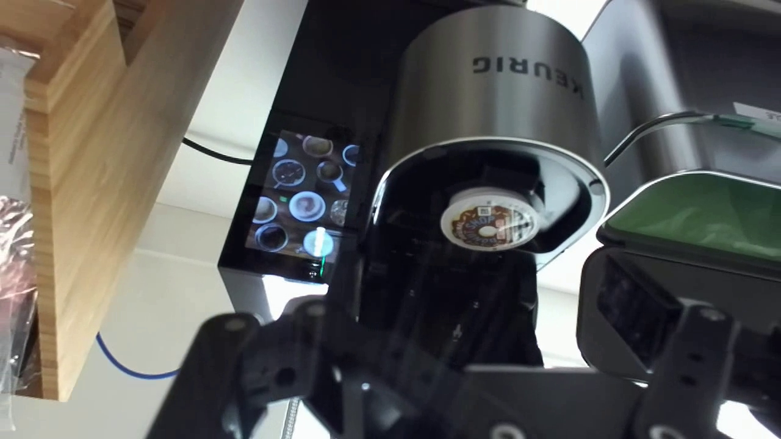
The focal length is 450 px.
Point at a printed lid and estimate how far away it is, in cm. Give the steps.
Pixel: (490, 219)
Edges: (443, 213), (539, 227)
Size in pixels = √((539 - 443)² + (227 - 213)²) = 97 px
Actual size ≈ 5.0 cm
Distance from the camera = focal length · actual size / size in pixels = 450 · 5.0 / 97 = 23.2 cm
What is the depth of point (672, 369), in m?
0.087
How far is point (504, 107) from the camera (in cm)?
19.8
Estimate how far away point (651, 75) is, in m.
0.361
